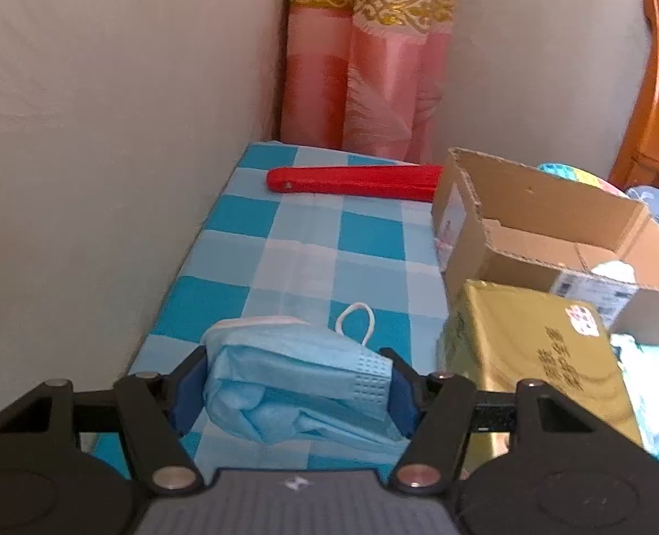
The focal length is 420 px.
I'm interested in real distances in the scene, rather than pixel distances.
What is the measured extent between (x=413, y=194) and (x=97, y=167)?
30.7 cm

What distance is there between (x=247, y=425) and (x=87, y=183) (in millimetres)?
118

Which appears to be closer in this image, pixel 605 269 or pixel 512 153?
pixel 605 269

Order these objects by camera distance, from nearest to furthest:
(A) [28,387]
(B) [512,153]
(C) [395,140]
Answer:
1. (A) [28,387]
2. (C) [395,140]
3. (B) [512,153]

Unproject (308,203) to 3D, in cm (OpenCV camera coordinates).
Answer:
(-1.9, -5.8, 37.5)

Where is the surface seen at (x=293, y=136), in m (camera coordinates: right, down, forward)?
(-0.052, -0.195, 0.599)

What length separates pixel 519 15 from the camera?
0.870 m

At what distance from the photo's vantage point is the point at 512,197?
356mm

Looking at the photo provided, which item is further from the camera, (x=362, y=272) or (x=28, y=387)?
(x=362, y=272)

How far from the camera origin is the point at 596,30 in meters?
0.844

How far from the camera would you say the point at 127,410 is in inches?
3.11

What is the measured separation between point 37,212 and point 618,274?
1.210 feet

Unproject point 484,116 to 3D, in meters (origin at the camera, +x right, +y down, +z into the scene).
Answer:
(0.447, -0.422, 1.065)

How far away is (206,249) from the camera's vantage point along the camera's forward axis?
0.310 meters

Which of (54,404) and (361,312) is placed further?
(361,312)

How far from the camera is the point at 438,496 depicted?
56 mm

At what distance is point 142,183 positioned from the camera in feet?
0.678

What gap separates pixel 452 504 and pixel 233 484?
1.33 inches

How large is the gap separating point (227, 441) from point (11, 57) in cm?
19.6

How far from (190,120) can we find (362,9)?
31.1 centimetres

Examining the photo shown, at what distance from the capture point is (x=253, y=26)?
1.197ft

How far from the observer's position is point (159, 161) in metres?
0.225

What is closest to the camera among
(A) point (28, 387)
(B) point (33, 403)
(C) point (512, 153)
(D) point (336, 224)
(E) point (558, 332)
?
(B) point (33, 403)
